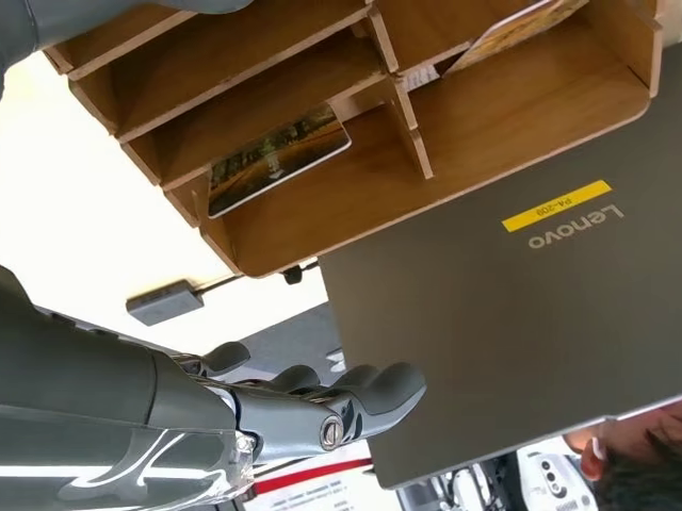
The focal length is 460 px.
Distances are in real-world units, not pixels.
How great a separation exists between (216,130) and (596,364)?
0.733 feet

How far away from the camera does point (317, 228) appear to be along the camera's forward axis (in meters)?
0.200

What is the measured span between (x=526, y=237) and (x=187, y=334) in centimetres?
38.3

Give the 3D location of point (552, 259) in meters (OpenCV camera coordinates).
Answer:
(0.130, 0.002, 0.298)

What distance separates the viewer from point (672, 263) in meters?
0.273

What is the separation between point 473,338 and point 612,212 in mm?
121

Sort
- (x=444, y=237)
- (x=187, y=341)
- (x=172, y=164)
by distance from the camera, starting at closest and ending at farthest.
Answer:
(x=172, y=164)
(x=444, y=237)
(x=187, y=341)

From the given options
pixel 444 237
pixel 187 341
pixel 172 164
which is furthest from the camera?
pixel 187 341

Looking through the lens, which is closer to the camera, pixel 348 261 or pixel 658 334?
pixel 658 334

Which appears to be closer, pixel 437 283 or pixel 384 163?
pixel 384 163

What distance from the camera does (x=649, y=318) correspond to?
0.258 m

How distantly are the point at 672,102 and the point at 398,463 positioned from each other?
31.4 cm

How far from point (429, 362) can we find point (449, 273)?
6.6cm

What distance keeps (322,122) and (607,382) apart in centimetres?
20.0

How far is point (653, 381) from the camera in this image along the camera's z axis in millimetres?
238

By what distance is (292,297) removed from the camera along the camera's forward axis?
52.9 centimetres

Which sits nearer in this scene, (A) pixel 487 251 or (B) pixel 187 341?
(A) pixel 487 251

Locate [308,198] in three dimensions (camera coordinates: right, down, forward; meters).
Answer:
(-0.015, -0.026, 0.207)

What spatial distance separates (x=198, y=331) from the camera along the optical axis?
20.73 inches

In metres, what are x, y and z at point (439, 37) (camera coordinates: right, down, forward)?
(0.033, -0.074, 0.160)

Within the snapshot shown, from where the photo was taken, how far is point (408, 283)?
0.320 m

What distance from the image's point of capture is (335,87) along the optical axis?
0.522ft

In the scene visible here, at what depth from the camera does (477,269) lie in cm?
30.9
